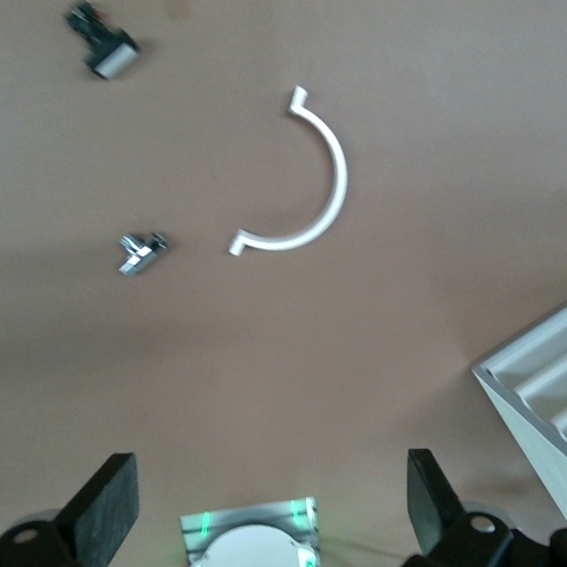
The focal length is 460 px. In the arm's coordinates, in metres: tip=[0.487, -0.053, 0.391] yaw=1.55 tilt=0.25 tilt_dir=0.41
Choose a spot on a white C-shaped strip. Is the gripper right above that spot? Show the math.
White C-shaped strip: at (243, 239)
Where the gripper would land: (259, 241)
Offset right in the picture ≈ -0.018 m
Offset up in the picture ≈ 0.004 m
Picture right, in the arm's axes = (cos(yaw), sin(yaw)) = (cos(1.55), sin(1.55)) = (0.021, 1.000)
Picture up, in the arm's axes = (-sin(yaw), cos(yaw)) = (-1.000, 0.021)
Move = offset right × picture right + offset up × picture up = -0.018 × (0.021, 1.000) + 0.004 × (-1.000, 0.021) = (-0.004, -0.018) m
Goal = tip + move = (0.487, -0.053) + (-0.004, -0.018) = (0.483, -0.071) m
Distance to move = √((-0.004)² + (-0.018)²) = 0.018 m
Lined up (within 0.02 m)? 0.018 < 0.02, so yes
